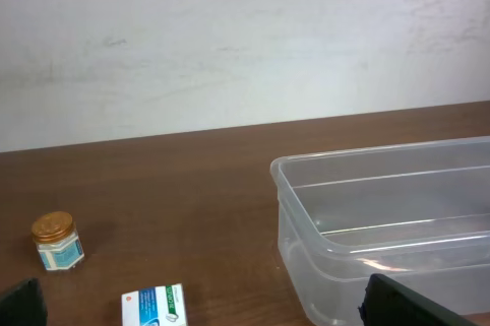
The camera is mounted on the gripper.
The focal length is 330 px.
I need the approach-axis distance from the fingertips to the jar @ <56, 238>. 188 millimeters from the fingertips.
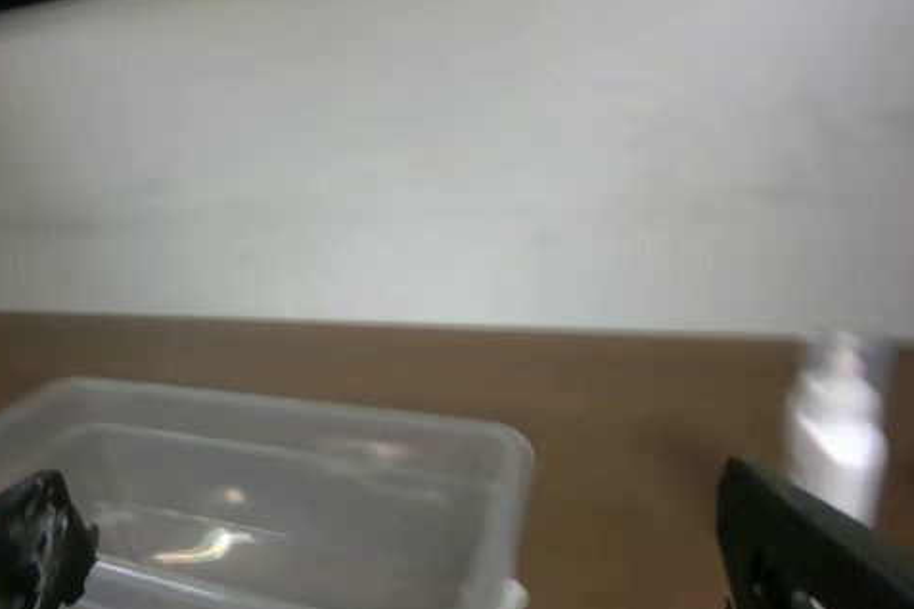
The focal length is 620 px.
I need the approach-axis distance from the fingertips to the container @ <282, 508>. 211 millimeters from the fingertips.
